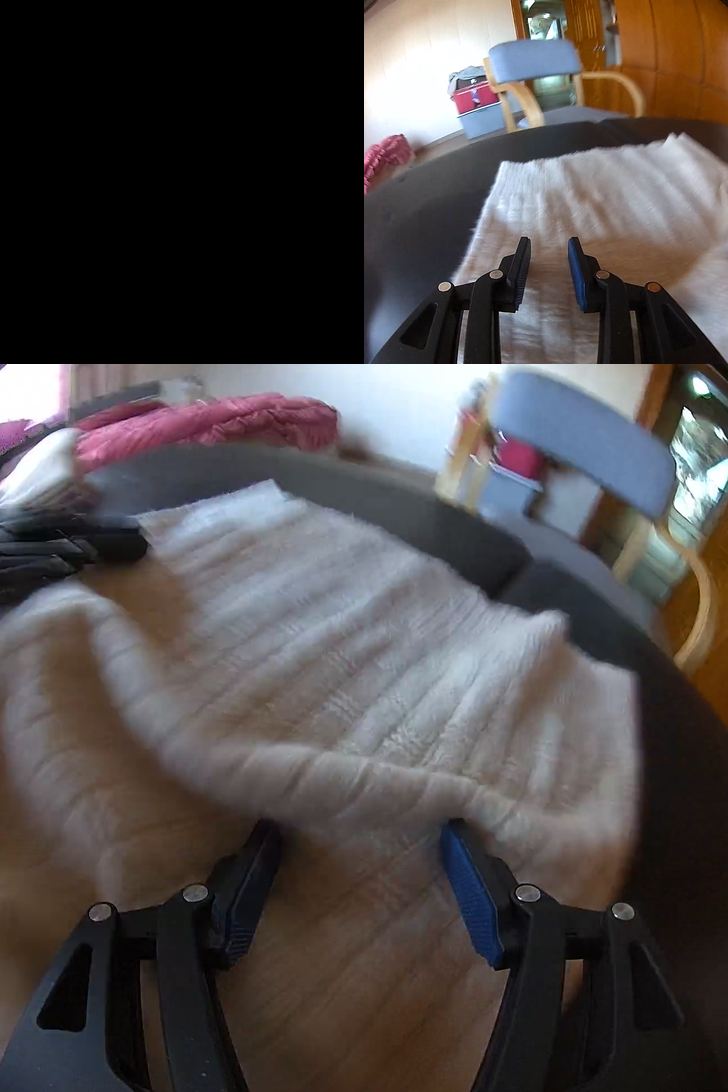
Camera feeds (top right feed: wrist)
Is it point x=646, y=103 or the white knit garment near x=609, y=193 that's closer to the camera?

The white knit garment near x=609, y=193.

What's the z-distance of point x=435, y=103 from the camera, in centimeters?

183.4 centimeters.

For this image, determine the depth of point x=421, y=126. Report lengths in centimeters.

190.2 centimeters.

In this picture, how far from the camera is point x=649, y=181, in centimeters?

19.2 centimeters.

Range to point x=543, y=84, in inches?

120.7 inches.

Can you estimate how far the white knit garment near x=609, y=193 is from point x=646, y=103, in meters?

1.370 meters.

